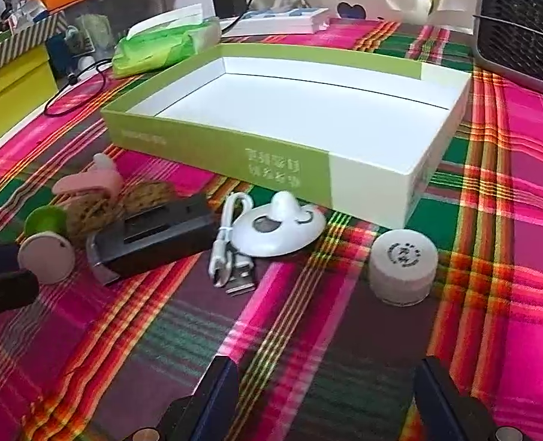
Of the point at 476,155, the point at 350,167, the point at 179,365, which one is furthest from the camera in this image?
the point at 476,155

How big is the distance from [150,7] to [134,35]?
248 millimetres

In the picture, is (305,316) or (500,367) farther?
(305,316)

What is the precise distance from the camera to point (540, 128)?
9.00 inches

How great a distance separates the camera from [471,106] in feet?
0.848

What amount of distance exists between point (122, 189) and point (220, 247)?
11.5 cm

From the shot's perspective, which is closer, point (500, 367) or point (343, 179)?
point (500, 367)

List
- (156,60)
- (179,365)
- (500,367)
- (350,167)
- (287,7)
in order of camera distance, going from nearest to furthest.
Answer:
(500,367), (179,365), (350,167), (156,60), (287,7)

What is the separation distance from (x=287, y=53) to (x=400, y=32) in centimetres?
25.0

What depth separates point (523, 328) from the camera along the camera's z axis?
0.387 feet

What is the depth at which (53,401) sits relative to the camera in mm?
129

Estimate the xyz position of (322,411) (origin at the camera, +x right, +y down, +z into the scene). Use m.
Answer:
(0.016, 0.065, 0.113)

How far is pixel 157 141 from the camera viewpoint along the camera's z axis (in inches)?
9.47

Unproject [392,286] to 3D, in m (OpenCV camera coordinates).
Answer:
(0.045, 0.024, 0.131)

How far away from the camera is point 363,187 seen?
0.532 feet

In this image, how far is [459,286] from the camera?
13.9 cm

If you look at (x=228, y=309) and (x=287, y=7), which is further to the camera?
(x=287, y=7)

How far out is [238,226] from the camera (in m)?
0.159

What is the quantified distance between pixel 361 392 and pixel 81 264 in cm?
16.3

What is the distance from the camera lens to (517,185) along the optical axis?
0.182 m

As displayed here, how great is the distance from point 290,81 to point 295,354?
0.255m

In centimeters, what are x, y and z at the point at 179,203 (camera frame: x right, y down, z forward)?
(-4.5, -0.9, 17.8)

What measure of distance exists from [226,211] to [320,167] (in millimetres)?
51
